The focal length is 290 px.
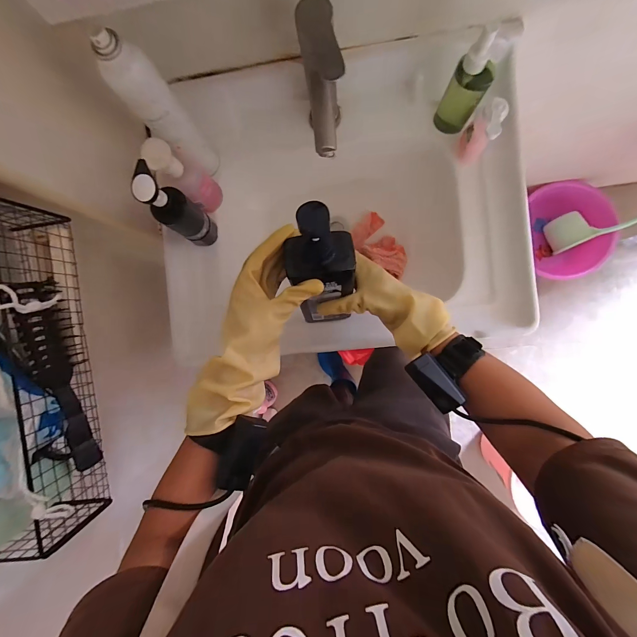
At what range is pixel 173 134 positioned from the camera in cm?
40.6

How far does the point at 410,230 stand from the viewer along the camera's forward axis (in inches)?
23.40

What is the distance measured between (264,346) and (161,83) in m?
0.340

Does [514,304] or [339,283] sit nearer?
[339,283]

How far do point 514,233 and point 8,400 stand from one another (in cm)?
63.1

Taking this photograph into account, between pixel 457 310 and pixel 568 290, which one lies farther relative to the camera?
pixel 568 290

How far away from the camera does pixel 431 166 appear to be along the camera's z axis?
0.523m

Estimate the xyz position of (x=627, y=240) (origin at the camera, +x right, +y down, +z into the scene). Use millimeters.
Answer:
(1199, -302, 1133)

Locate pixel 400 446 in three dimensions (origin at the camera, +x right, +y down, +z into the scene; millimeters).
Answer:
(84, 131, 298)

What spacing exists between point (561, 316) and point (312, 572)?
4.948 ft

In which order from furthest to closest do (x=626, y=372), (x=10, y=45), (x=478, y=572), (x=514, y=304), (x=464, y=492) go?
(x=626, y=372) > (x=514, y=304) > (x=10, y=45) > (x=464, y=492) > (x=478, y=572)

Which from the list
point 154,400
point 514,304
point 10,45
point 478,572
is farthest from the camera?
point 154,400

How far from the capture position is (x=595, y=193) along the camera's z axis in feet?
3.287

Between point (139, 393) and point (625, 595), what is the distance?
63.1 centimetres

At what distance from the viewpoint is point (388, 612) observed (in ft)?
0.527

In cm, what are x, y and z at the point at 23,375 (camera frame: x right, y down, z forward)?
(-26.8, 5.2, 26.5)

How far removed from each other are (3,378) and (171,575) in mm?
203

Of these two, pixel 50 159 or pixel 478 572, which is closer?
pixel 478 572

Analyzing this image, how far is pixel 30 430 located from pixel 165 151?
346mm

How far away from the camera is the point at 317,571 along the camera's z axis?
186mm

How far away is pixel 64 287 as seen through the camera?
0.297 metres

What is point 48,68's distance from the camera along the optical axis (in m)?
0.322

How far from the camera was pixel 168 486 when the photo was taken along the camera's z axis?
30.4cm
